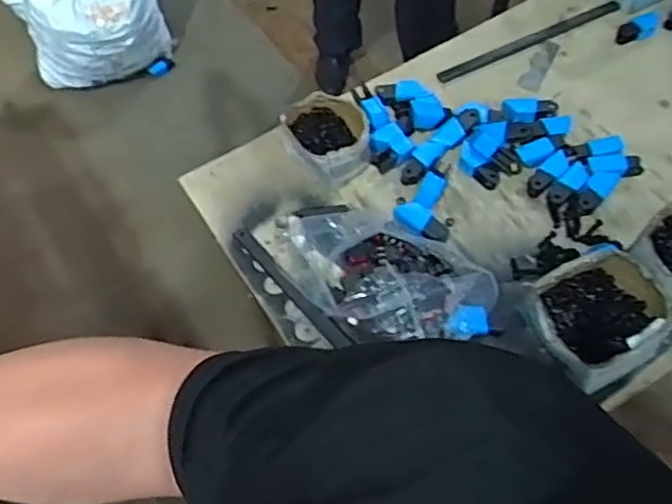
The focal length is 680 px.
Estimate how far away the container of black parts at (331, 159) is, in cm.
103.9
